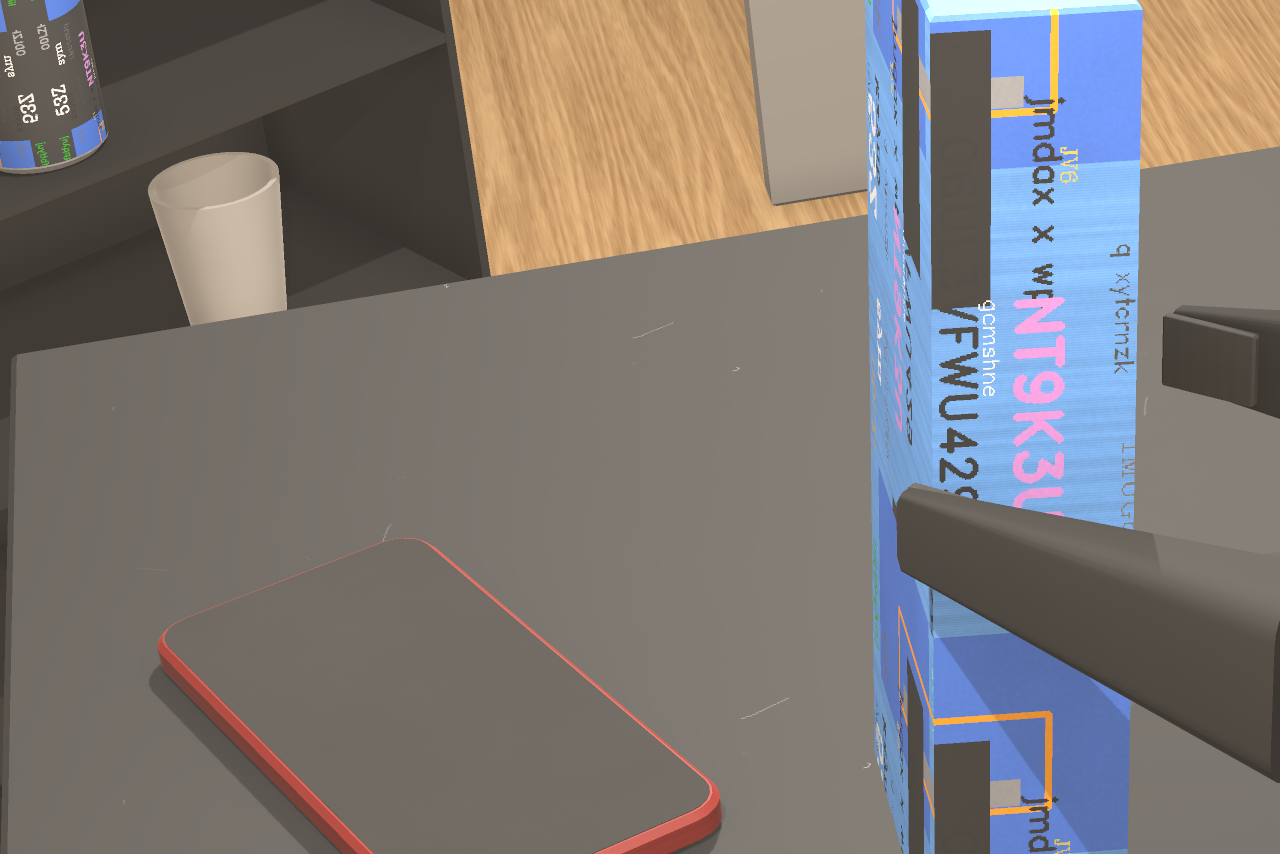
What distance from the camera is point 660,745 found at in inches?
35.38

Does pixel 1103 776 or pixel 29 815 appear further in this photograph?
pixel 29 815

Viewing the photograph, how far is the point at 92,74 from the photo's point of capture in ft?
6.469

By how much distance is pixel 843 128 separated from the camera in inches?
125.76

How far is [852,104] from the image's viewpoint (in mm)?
3185

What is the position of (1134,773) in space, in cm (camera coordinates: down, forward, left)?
(7.6, 88.1, -10.9)

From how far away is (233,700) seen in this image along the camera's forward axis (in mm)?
937

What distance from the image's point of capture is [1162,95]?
10.892ft

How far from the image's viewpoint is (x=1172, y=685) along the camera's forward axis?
64.0cm

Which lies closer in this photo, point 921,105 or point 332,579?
point 921,105

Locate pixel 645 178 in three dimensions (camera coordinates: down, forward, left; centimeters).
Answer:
(-20.5, 329.8, -0.5)

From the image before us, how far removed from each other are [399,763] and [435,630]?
0.185 ft

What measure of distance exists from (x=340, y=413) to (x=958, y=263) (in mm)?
431

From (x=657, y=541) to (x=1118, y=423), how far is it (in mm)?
325

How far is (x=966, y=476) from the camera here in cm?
68.2

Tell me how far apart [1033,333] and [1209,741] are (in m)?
0.078

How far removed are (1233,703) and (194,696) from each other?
0.377 m

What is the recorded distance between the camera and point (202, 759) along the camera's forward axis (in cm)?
93.2

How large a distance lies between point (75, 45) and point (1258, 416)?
1.051m

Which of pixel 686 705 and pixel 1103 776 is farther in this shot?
pixel 686 705

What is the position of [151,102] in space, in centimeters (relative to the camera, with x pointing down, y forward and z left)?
(-16.5, 203.3, 24.8)

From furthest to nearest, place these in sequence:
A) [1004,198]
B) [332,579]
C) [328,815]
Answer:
[332,579]
[328,815]
[1004,198]

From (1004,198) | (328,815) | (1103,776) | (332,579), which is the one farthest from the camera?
(332,579)
